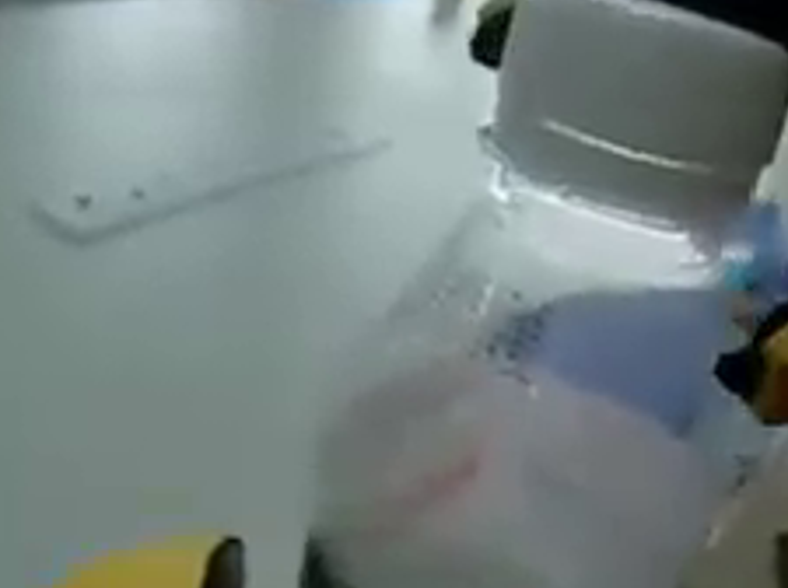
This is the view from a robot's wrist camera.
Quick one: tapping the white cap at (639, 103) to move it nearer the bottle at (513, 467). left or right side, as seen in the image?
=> Right.
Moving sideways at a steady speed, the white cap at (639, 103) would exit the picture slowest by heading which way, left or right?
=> Left.
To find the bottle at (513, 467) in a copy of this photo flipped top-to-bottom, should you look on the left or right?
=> Right.
